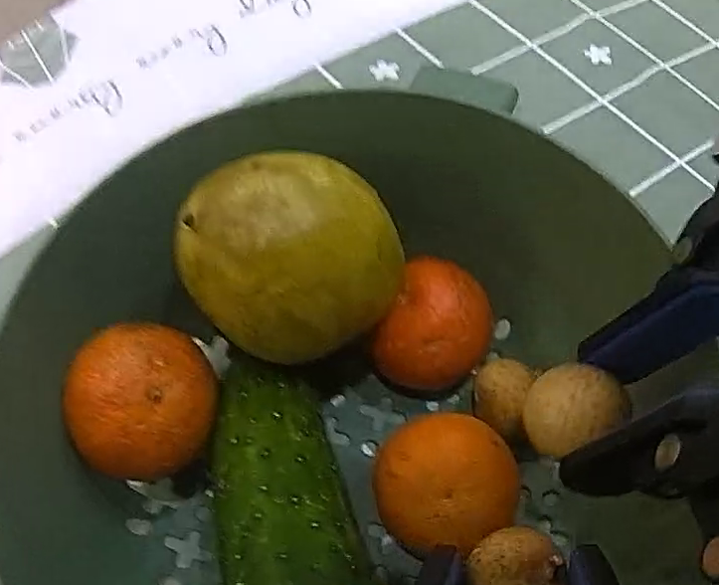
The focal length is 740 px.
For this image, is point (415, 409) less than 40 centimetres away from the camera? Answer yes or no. Yes.
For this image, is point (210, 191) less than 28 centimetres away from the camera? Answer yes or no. Yes.
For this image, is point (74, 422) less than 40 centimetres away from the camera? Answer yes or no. Yes.
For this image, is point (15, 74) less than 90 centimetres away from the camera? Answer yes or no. Yes.
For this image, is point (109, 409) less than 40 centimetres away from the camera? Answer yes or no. Yes.
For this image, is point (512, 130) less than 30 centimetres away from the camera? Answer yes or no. Yes.
